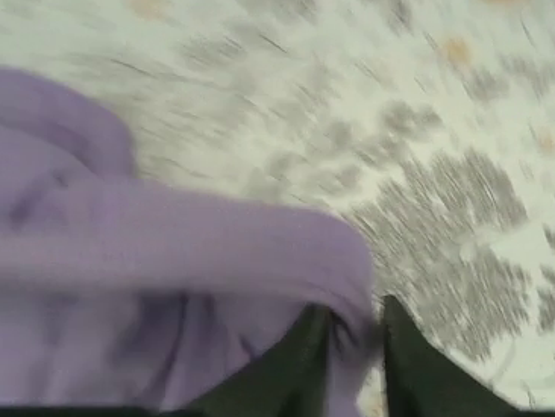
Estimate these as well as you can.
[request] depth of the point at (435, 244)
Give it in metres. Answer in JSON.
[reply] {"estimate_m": 0.292}
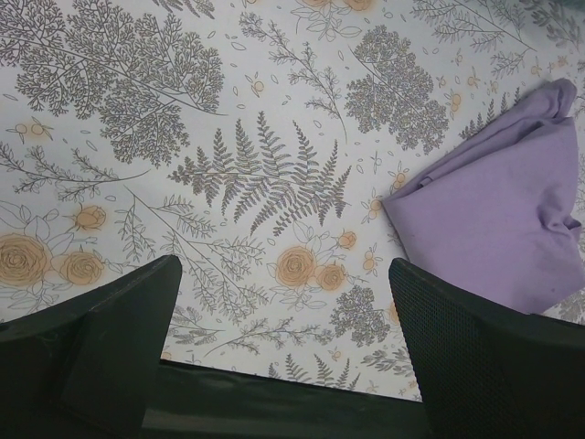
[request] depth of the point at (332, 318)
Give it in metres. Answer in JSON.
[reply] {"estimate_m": 0.361}
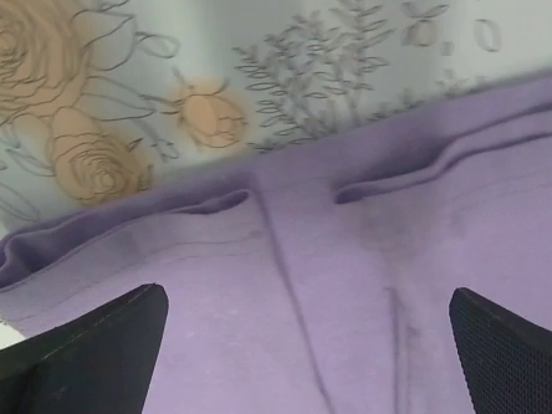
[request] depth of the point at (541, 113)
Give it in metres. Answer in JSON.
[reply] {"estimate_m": 0.149}
